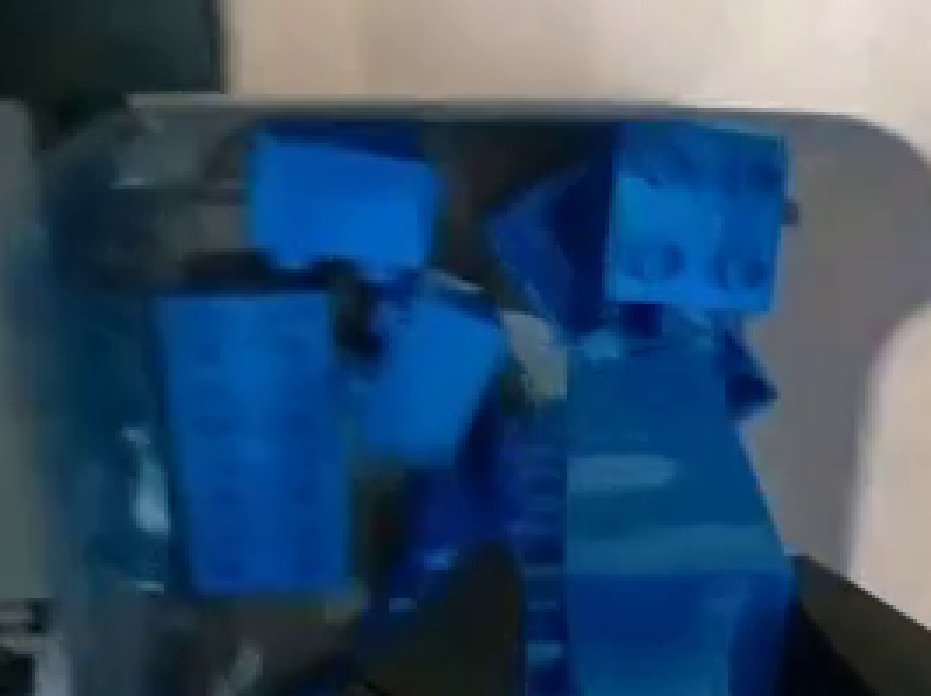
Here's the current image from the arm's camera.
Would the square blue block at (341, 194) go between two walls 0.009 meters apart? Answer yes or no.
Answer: No.
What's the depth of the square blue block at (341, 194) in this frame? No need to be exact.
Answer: 0.20 meters.
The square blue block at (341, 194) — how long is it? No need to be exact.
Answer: 0.03 meters.
